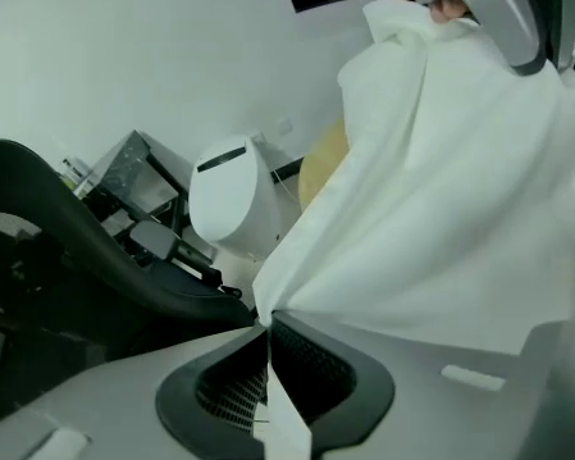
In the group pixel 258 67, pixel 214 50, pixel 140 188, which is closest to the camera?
pixel 214 50

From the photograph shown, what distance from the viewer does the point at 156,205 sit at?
121.8 cm

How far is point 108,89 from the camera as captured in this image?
59.3cm

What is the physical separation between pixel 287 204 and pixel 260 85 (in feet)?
2.521

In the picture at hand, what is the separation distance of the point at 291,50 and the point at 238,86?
0.340 metres

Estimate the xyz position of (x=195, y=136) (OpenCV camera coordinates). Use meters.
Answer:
(-0.540, -0.558, 0.992)

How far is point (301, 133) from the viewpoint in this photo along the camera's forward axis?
3.950 ft

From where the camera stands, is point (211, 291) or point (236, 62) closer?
point (211, 291)

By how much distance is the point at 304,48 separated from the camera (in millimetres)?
782

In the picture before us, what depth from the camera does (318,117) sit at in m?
1.138

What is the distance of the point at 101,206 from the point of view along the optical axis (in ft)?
1.968

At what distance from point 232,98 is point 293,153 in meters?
0.562

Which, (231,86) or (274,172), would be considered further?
(274,172)

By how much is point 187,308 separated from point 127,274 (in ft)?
0.571

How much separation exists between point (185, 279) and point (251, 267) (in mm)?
591

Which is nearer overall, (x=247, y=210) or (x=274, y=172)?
(x=247, y=210)

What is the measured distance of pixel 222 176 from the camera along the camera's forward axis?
35.09 inches

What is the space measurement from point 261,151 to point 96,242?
1228mm

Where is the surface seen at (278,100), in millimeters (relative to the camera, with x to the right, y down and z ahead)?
(-38, -746, 982)

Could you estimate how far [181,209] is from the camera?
44.02 inches

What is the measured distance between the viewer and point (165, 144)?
958mm

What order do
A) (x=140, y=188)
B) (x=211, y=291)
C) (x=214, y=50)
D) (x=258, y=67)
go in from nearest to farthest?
(x=211, y=291), (x=214, y=50), (x=258, y=67), (x=140, y=188)

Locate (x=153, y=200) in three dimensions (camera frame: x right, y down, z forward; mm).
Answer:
(-960, -207, 1180)
